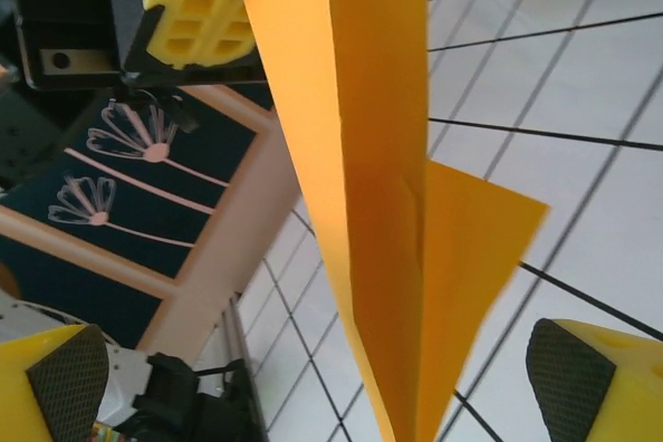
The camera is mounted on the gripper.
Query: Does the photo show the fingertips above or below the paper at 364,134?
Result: below
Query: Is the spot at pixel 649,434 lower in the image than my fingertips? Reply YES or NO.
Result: YES
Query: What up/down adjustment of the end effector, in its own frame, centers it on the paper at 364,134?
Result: up: 3.9 cm
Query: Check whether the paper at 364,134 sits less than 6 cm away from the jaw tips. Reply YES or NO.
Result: YES
